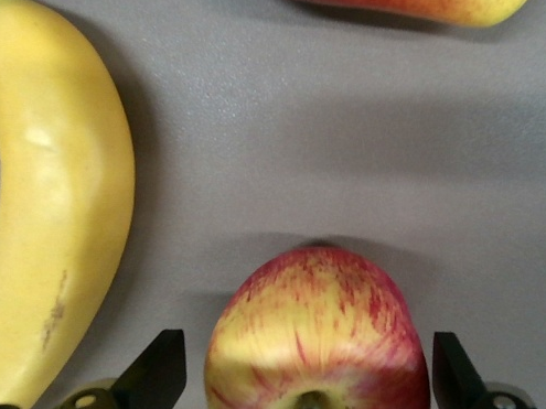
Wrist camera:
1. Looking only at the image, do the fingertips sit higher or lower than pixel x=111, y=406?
higher
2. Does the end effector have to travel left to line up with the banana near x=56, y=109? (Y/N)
Y
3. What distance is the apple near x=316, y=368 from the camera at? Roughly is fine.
about 11 cm
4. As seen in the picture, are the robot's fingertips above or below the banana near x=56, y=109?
below
